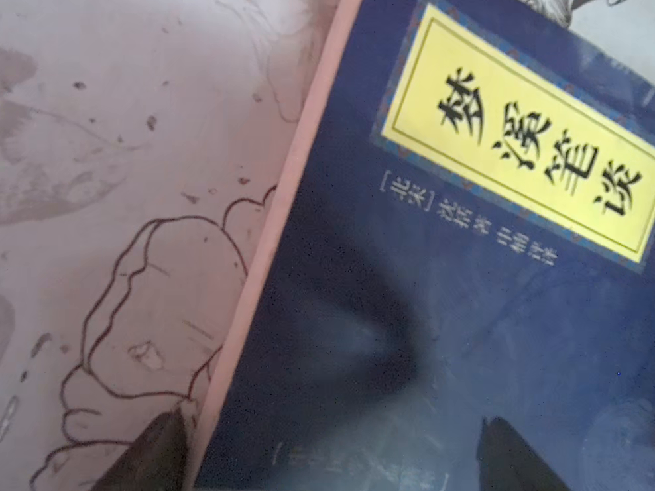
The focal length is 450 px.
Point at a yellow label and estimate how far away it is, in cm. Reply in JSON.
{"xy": [476, 113], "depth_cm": 10.8}
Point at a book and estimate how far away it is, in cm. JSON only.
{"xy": [530, 254], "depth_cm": 11.7}
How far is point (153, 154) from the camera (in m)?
0.096
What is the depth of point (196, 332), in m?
0.099
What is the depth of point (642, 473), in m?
0.139
